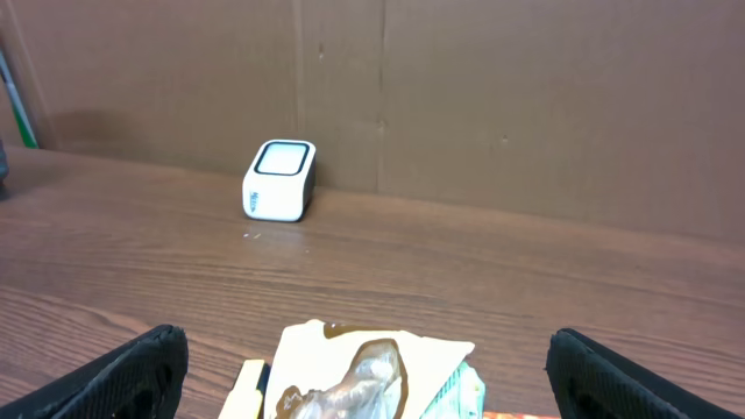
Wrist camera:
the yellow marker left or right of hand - left
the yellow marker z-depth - 27 centimetres
